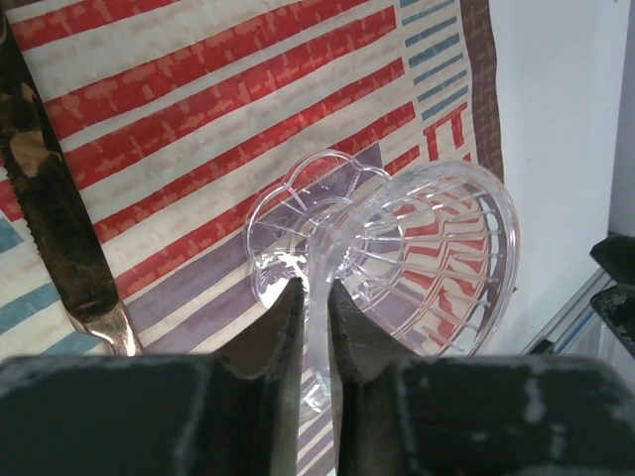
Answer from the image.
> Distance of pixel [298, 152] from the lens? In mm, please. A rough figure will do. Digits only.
194
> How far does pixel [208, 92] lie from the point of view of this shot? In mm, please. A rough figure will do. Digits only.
161
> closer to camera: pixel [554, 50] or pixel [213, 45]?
pixel [213, 45]
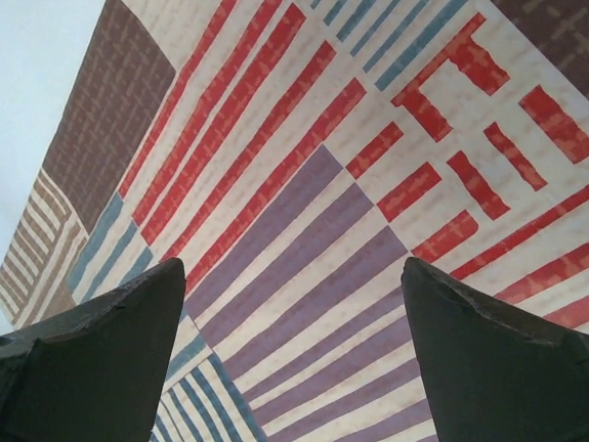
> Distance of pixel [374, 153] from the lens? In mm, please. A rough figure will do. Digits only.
190
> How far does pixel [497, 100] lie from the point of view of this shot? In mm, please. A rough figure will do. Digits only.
157
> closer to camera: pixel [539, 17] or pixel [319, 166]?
pixel [539, 17]
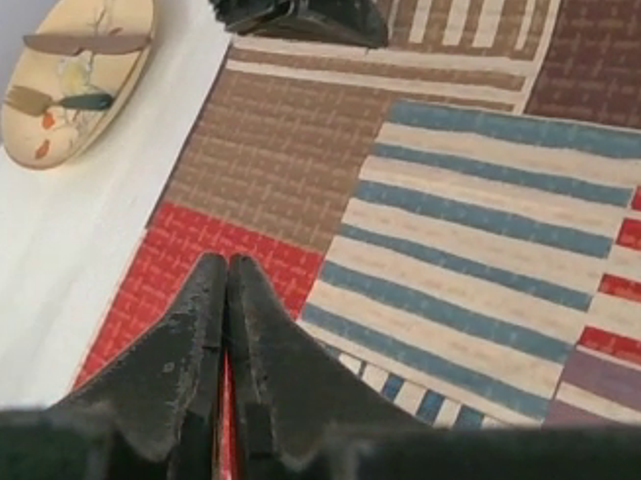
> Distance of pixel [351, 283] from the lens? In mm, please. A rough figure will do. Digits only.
435
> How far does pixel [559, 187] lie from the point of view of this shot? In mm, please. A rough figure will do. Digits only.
384
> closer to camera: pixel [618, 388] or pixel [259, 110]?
pixel [618, 388]
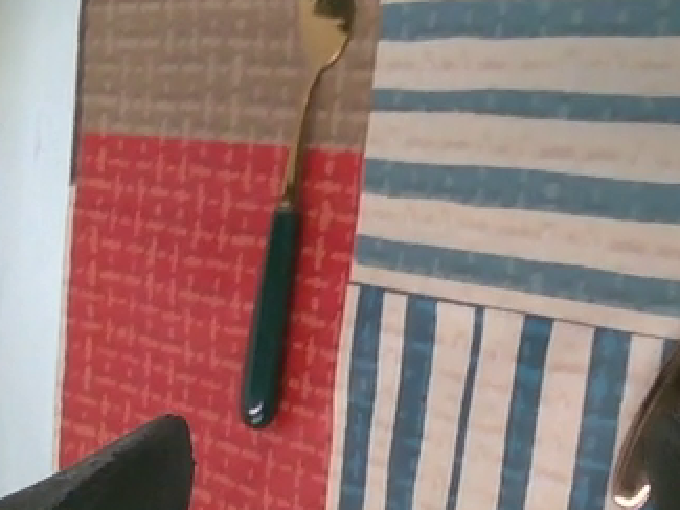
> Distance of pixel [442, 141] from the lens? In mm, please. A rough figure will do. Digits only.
271
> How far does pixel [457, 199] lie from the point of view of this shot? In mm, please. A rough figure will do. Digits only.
267
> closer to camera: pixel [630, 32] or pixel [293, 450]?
pixel [630, 32]
